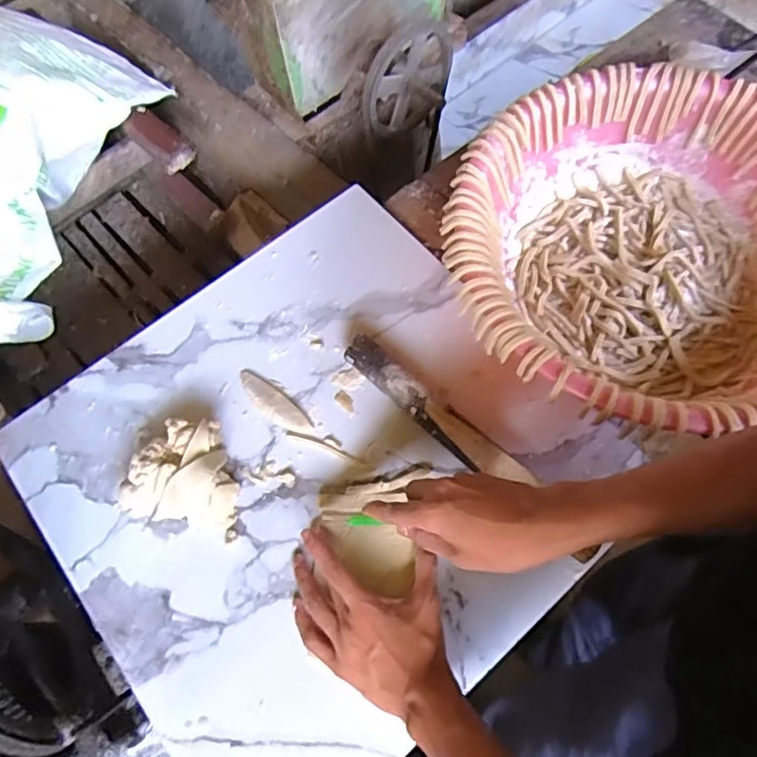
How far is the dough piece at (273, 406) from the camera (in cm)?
61.1
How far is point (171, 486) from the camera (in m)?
0.541
